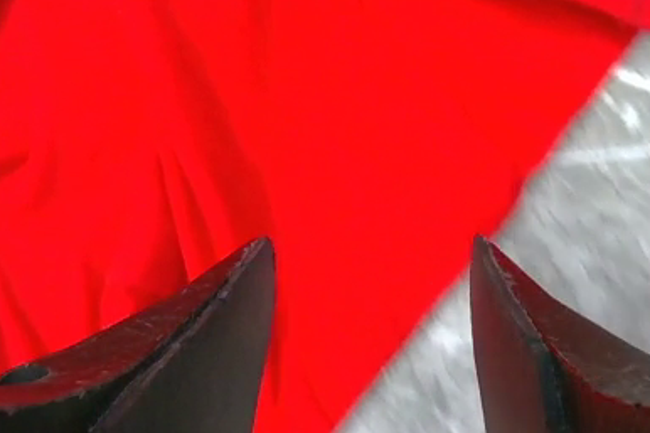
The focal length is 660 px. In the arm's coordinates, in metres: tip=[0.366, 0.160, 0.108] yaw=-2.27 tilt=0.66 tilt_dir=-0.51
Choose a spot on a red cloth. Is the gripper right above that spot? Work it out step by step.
Red cloth: pixel (167, 17)
Where the gripper would land: (416, 169)
Error right in the image ≈ -0.083 m
Error up in the image ≈ 0.053 m
Image right, in the arm's axes = (cos(yaw), sin(yaw)) = (cos(-2.27), sin(-2.27)) = (-0.644, -0.765)
Image up, in the arm's axes = (-sin(yaw), cos(yaw)) = (0.765, -0.644)
Move = error right × image right + error up × image up = -0.083 × (-0.644, -0.765) + 0.053 × (0.765, -0.644) = (0.094, 0.029) m
New position = tip + move = (0.366, 0.160) + (0.094, 0.029) = (0.460, 0.189) m
Distance to move = √(0.094² + 0.029²) = 0.098 m
Lined up (within 0.02 m)? 0.098 ≥ 0.02, so no
